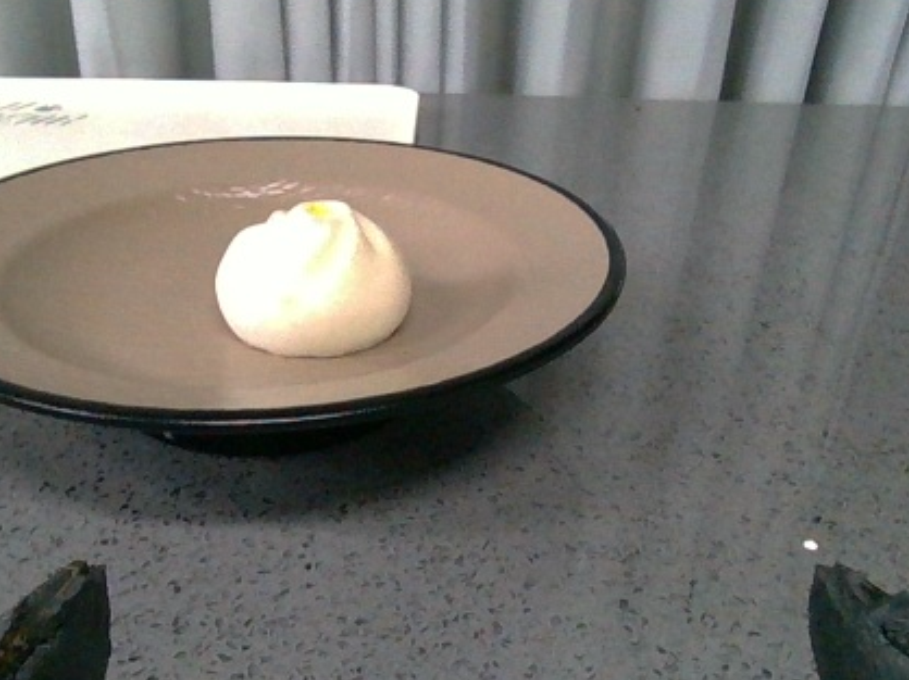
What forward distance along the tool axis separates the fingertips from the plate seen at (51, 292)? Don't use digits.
Eighteen centimetres

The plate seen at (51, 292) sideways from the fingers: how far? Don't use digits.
Eleven centimetres to the left

